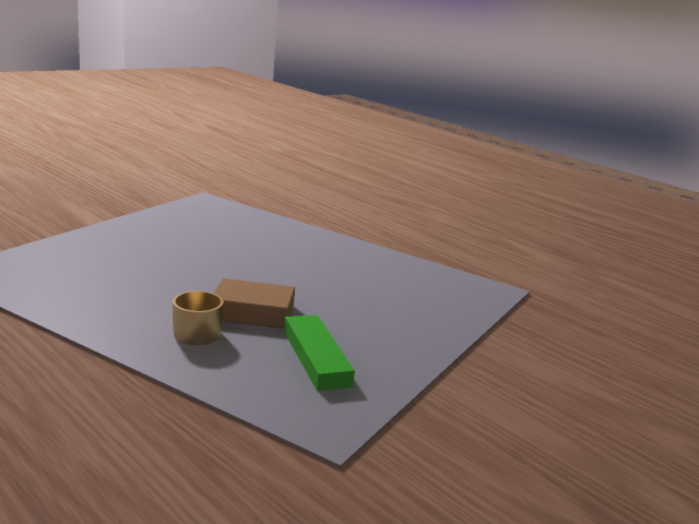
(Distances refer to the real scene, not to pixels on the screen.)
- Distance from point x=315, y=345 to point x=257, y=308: 7.0 cm
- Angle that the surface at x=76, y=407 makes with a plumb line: 90 degrees
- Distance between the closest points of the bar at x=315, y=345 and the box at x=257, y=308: 0.5 cm
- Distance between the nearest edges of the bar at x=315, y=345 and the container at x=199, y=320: 5.0 cm
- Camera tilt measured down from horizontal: 22 degrees
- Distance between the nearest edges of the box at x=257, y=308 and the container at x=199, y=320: 0.8 cm
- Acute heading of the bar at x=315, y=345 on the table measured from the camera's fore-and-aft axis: 22 degrees
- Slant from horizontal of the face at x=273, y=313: 90 degrees
